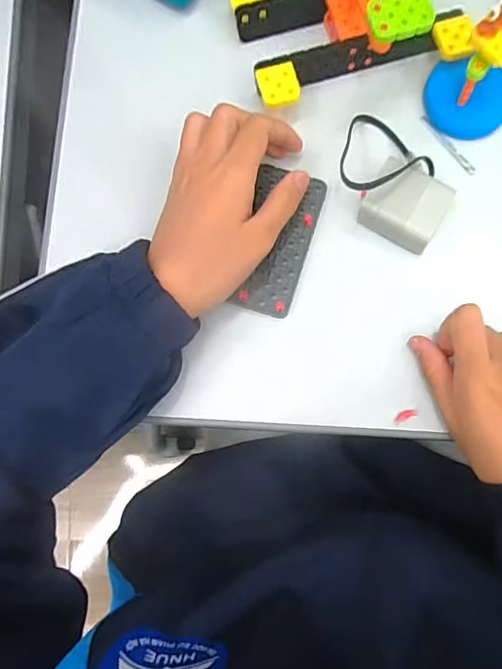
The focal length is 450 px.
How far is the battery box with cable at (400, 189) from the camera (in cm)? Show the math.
Opposite edges: (341, 153), (444, 220)
True size: about 8.2 cm
Size in pixels = sqrt((444 - 341)^2 + (220 - 153)^2) = 123 px
Distance from the camera = focal length * true size / size in pixels = 450 * 8.2 / 123 = 30.0 cm
